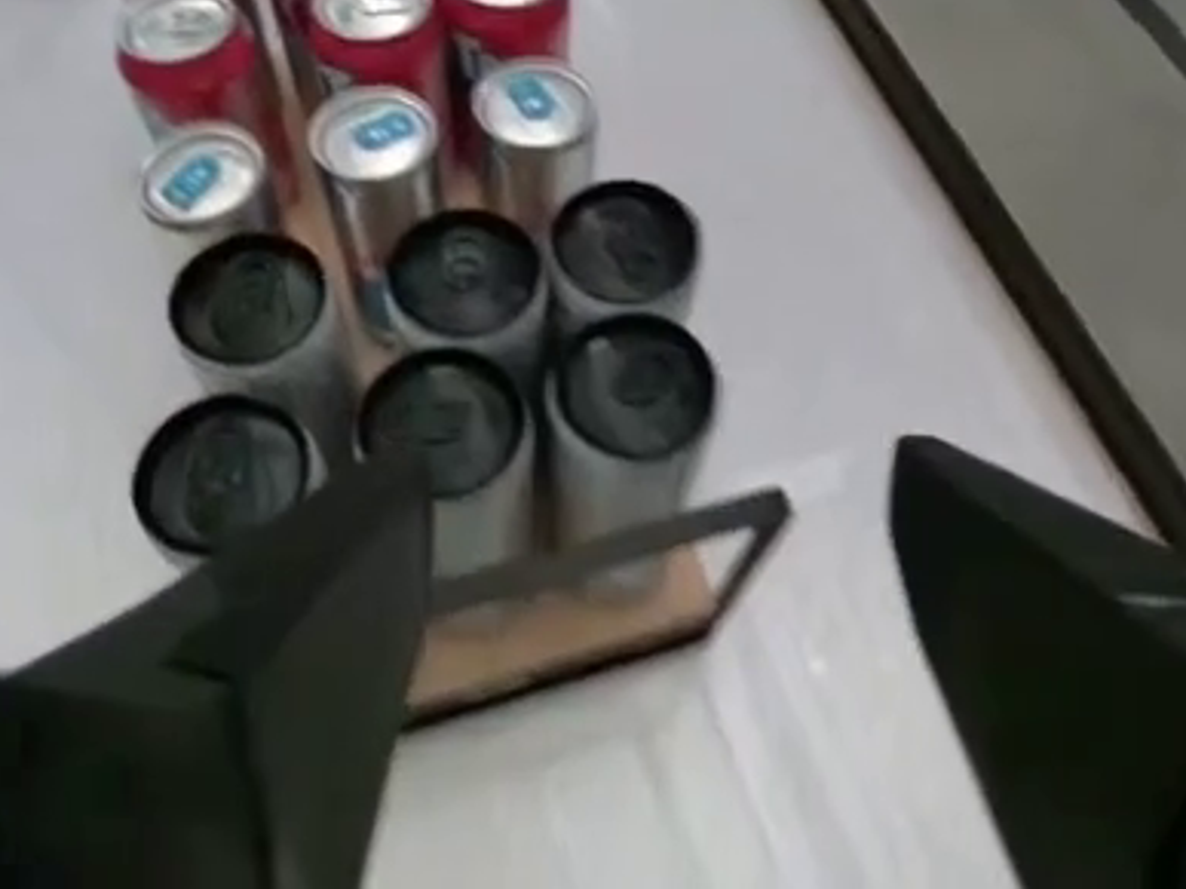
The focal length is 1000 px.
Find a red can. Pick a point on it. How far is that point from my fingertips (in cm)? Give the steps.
Where the fingertips would meet: at (660, 508), depth ~ 10.9 cm
Red can: at (194, 72), depth ~ 44.7 cm
Forward = object depth - fingertip depth = 44.7 - 10.9 = 33.8 cm
Right of the fingertips ~ -17.7 cm
Down from the fingertips ~ -13.9 cm
Straight-line distance = sqrt(forward**2 + right**2 + down**2) = sqrt(33.8**2 + (-17.7)**2 + (-13.9)**2) = 40.6 cm
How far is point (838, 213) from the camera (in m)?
0.613
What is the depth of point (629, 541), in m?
0.321
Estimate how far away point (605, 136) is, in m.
0.640
